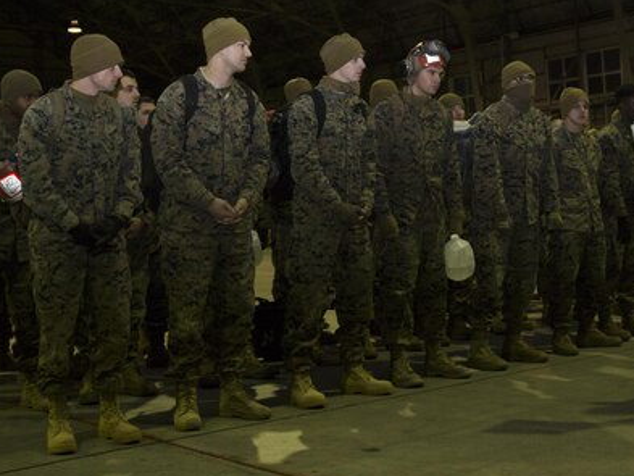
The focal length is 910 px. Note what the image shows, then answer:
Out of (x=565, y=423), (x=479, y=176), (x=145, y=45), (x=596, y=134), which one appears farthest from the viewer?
(x=145, y=45)

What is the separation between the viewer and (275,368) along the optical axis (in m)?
6.75

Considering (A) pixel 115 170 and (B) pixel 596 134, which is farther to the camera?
(B) pixel 596 134

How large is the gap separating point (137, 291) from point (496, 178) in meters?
2.51

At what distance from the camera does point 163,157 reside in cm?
486

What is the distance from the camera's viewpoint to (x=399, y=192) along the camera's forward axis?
574 cm

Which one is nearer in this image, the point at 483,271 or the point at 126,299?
the point at 126,299

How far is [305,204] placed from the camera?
17.5ft

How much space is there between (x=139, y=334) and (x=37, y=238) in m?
2.14

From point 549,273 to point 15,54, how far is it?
3128 centimetres

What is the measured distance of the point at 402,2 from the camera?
96.1ft

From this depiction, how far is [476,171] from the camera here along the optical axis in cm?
613

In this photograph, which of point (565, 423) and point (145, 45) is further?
point (145, 45)

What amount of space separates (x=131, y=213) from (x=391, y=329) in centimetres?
189

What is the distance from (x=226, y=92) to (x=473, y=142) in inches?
78.7

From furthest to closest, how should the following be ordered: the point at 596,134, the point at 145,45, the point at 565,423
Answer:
the point at 145,45 → the point at 596,134 → the point at 565,423

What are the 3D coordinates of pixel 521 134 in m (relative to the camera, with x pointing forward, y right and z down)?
(6.37, 1.46, -0.74)

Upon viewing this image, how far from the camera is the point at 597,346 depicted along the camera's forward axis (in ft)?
23.1

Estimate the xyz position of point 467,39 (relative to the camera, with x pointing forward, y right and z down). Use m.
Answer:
(26.20, 4.41, -5.84)

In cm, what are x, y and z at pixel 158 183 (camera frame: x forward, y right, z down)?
(587, -100, -35)

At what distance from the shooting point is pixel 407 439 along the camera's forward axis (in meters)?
4.38

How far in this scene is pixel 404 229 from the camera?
5681 millimetres

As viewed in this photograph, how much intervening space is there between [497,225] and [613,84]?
21.9m
